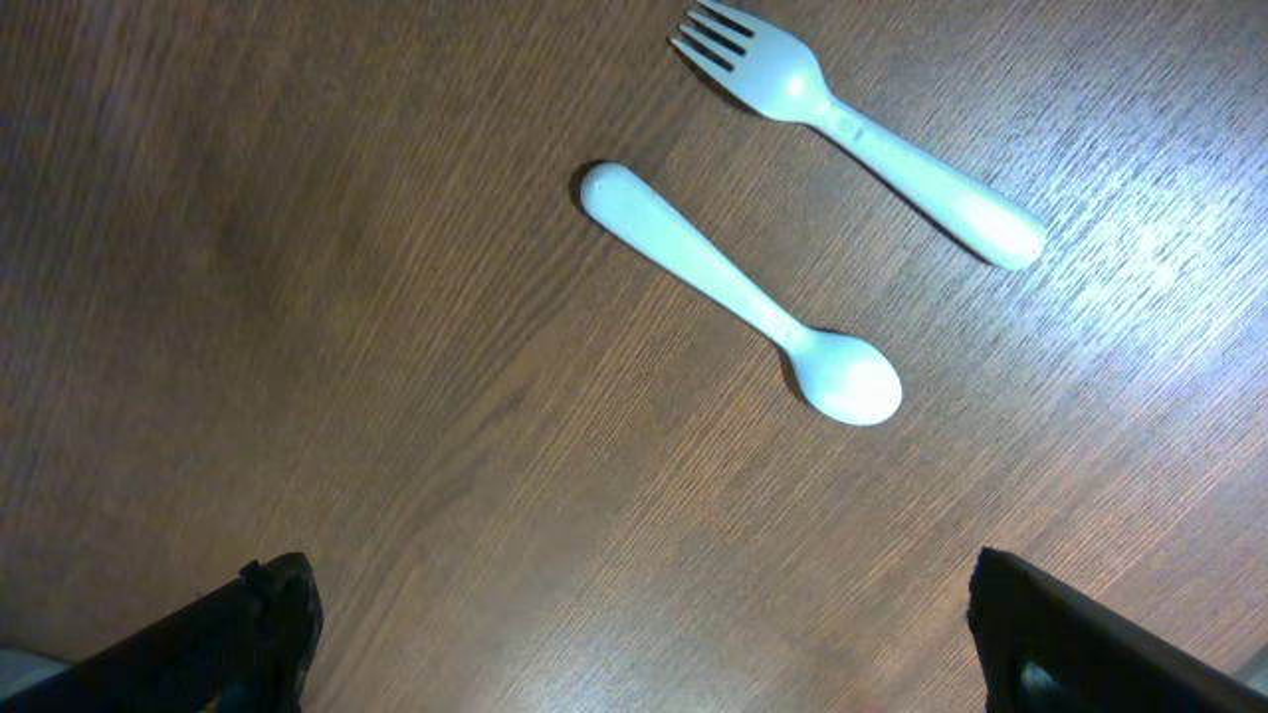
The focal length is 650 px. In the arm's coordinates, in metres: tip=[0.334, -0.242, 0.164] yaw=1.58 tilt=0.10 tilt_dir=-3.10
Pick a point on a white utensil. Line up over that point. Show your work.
White utensil: pixel (846, 377)
Where the gripper would land: (632, 300)
Offset right in the image ≈ 0.087 m
Offset up in the image ≈ -0.030 m
Image right, in the arm's axes = (cos(yaw), sin(yaw)) = (cos(1.58), sin(1.58)) = (-0.009, 1.000)
Image up, in the arm's axes = (-sin(yaw), cos(yaw)) = (-1.000, -0.009)
Move = offset right × image right + offset up × image up = 0.087 × (-0.009, 1.000) + (-0.030) × (-1.000, -0.009) = (0.029, 0.087) m
New position = tip + move = (0.334, -0.242) + (0.029, 0.087) = (0.363, -0.155) m
Distance to move = √(0.029² + 0.087²) = 0.092 m
Lined up to begin with (within 0.02 m)? 0.092 ≥ 0.02, so no
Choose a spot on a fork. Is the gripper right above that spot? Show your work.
Fork: pixel (763, 66)
Where the gripper would land: (632, 300)
Offset right in the image ≈ 0.044 m
Offset up in the image ≈ 0.086 m
Image right, in the arm's axes = (cos(yaw), sin(yaw)) = (cos(1.58), sin(1.58)) = (-0.009, 1.000)
Image up, in the arm's axes = (-sin(yaw), cos(yaw)) = (-1.000, -0.009)
Move = offset right × image right + offset up × image up = 0.044 × (-0.009, 1.000) + 0.086 × (-1.000, -0.009) = (-0.086, 0.043) m
New position = tip + move = (0.334, -0.242) + (-0.086, 0.043) = (0.248, -0.199) m
Distance to move = √((-0.086)² + 0.043²) = 0.096 m
Lined up (within 0.02 m)? 0.096 ≥ 0.02, so no
